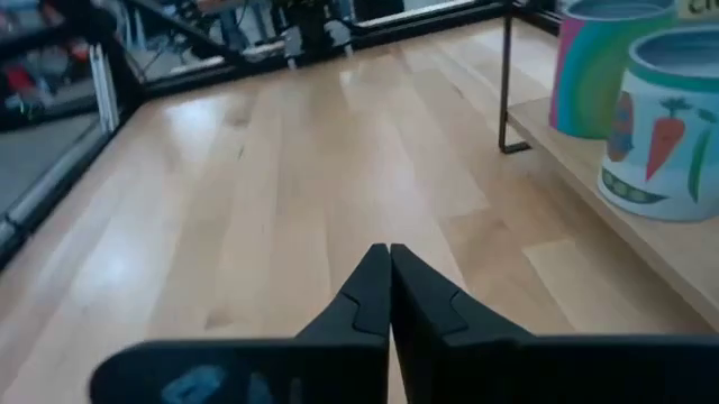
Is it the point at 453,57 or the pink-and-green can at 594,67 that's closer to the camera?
Pretty sure it's the pink-and-green can at 594,67.
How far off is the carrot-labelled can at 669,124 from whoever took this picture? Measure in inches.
It's about 6.7 inches away.
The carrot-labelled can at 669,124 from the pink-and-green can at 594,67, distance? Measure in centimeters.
8.8 centimeters or so.
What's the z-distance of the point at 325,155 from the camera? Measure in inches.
The point at 325,155 sits about 16.2 inches away.
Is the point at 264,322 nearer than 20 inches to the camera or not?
yes
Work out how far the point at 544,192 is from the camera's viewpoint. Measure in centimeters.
Maybe 29.9 centimeters.
